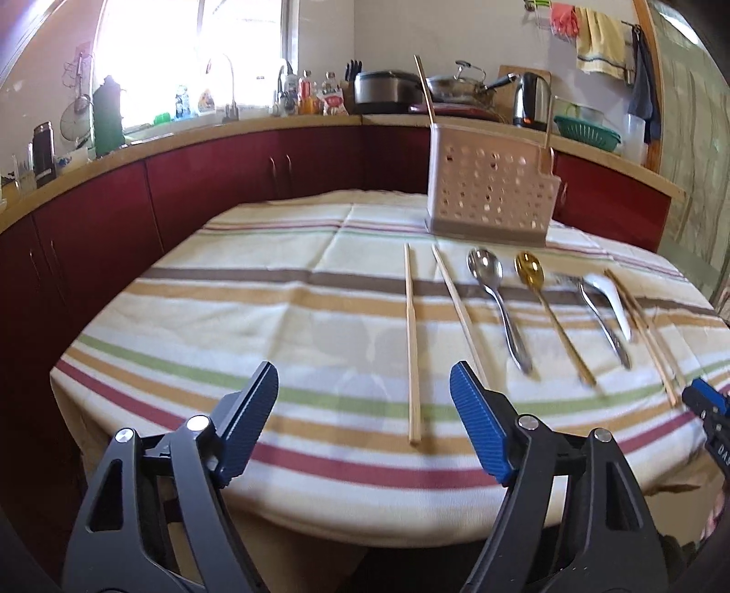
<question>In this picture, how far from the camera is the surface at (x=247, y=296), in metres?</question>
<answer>0.240</answer>
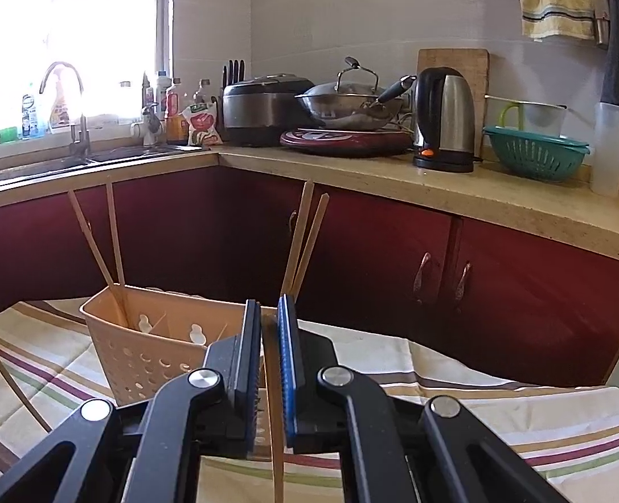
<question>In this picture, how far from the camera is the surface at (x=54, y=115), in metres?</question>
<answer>1.032</answer>
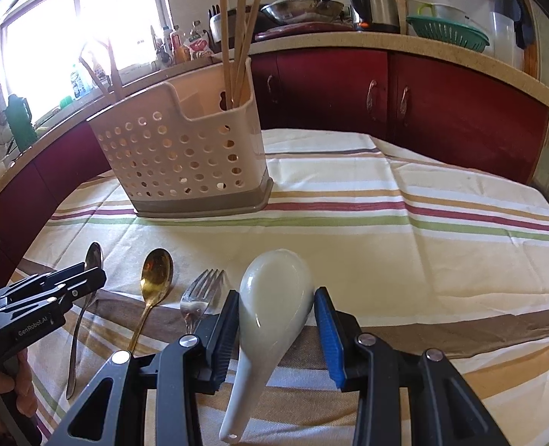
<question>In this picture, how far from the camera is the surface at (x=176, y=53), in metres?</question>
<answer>0.950</answer>
